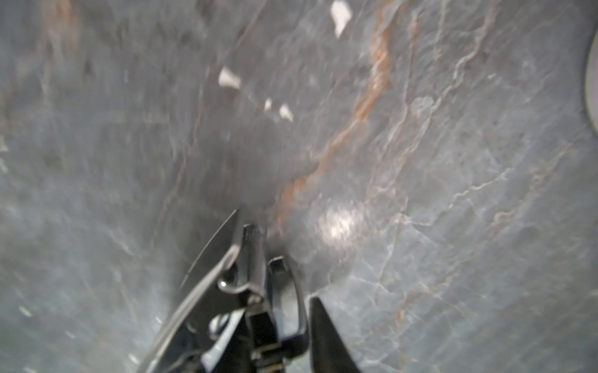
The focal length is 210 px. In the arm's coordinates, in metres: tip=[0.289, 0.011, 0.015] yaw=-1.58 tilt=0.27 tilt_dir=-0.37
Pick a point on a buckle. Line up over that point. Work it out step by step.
Buckle: at (255, 274)
Going straight down, the gripper lands at: (291, 306)
Error right in the image ≈ -0.014 m
Error up in the image ≈ 0.025 m
Image right, in the arm's axes = (cos(yaw), sin(yaw)) = (cos(-1.58), sin(-1.58)) = (-0.009, -1.000)
Image up, in the arm's axes = (-sin(yaw), cos(yaw)) = (1.000, -0.009)
Move = error right × image right + error up × image up = -0.014 × (-0.009, -1.000) + 0.025 × (1.000, -0.009) = (0.025, 0.014) m
Goal = tip + move = (0.289, 0.011) + (0.025, 0.014) = (0.314, 0.025) m
Distance to move = √(0.025² + 0.014²) = 0.029 m
Lined up before moving (within 0.02 m)? 0.029 ≥ 0.02, so no
